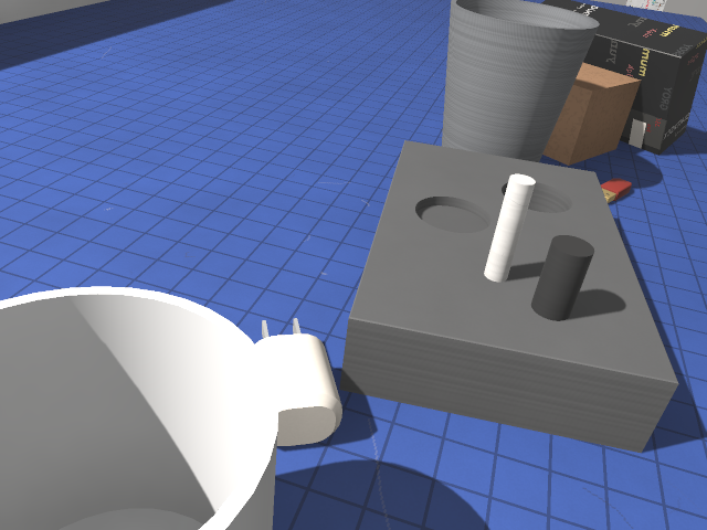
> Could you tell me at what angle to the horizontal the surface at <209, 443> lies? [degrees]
90°
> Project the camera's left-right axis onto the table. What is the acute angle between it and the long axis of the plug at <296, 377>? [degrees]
77°
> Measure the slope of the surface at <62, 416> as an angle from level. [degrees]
90°
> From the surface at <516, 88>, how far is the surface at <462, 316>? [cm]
19 cm
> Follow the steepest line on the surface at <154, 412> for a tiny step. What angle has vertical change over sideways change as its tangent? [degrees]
90°
